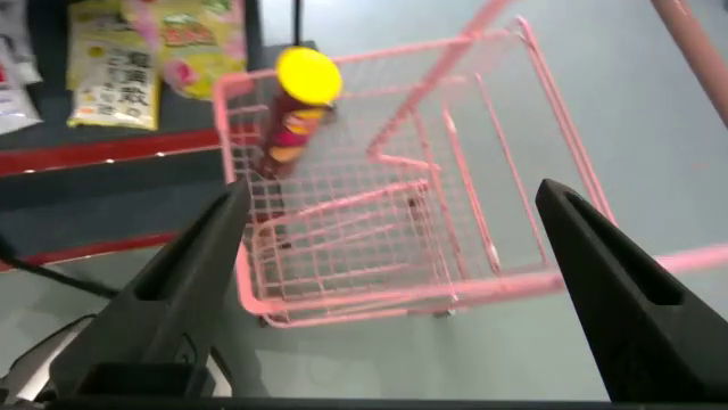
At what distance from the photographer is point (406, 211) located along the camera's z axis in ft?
3.849

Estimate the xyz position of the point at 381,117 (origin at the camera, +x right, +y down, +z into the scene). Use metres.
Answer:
(0.083, -0.332, 1.341)

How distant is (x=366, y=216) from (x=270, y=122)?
71.0cm

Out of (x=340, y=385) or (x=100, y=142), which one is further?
(x=340, y=385)

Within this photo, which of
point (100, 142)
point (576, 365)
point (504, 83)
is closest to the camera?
point (100, 142)

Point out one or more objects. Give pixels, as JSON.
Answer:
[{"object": "cart", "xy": [375, 298]}]

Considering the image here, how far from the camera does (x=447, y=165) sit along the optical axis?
1277mm

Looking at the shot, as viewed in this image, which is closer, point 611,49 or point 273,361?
point 273,361

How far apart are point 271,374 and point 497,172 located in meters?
0.995

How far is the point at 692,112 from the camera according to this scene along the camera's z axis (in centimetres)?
165.7

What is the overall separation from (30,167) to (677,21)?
96.4cm

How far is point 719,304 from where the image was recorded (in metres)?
1.355

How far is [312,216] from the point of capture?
3.606 ft

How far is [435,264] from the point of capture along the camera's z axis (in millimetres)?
1135

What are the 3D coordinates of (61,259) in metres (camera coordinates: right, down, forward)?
(-0.756, 0.123, 0.954)

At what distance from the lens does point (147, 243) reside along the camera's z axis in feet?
3.280

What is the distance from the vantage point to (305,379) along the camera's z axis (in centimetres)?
102.1

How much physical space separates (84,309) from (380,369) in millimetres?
811
